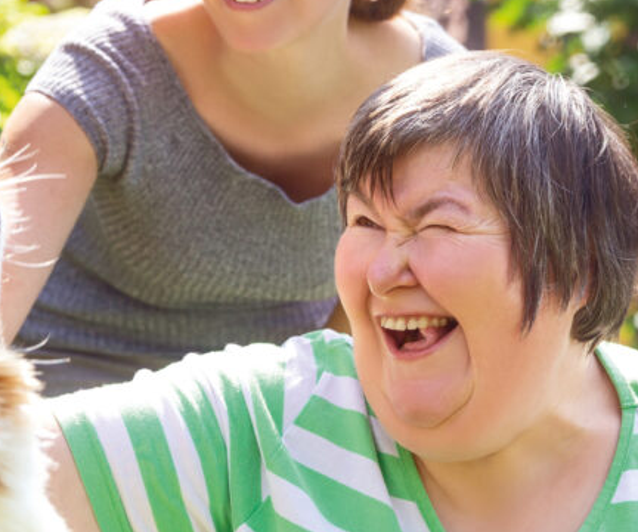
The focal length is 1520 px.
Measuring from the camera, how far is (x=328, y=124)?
3146mm

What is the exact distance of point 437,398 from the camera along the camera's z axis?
2.03 metres

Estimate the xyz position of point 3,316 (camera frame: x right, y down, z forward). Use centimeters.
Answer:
(-52, 8, 251)

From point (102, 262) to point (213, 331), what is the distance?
0.93ft

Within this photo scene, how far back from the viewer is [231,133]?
3.09m

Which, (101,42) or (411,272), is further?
(101,42)

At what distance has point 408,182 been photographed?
2043 millimetres

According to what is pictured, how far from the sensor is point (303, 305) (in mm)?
3360

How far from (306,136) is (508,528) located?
123cm

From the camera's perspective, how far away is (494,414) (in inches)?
81.2

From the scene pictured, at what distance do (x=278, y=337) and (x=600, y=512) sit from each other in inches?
52.9

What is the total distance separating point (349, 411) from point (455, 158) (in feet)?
1.36

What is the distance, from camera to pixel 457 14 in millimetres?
11593

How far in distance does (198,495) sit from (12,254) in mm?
649

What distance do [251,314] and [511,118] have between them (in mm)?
1333

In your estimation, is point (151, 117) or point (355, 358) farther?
point (151, 117)

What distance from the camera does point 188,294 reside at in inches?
125

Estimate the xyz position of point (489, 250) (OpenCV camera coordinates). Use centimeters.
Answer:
(22, -2, 201)

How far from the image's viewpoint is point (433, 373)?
203 centimetres

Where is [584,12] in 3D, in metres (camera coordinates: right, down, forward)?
(1.09, -1.04, 6.29)

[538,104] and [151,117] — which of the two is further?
[151,117]
